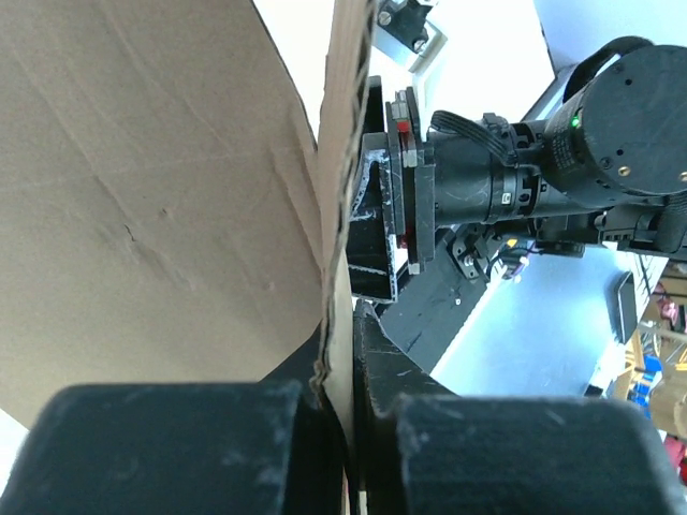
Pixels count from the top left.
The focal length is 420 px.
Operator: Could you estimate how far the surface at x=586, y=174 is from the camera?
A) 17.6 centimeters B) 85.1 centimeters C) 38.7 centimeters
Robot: A) 17.6 centimeters
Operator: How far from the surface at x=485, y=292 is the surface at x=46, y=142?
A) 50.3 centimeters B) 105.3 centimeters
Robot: A) 50.3 centimeters
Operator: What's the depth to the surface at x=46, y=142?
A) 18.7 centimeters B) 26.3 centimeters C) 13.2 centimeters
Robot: B) 26.3 centimeters
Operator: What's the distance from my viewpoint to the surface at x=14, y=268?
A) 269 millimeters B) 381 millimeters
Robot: A) 269 millimeters
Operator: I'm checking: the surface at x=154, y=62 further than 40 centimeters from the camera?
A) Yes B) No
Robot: B) No
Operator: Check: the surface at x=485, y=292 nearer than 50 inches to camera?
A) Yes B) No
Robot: A) Yes
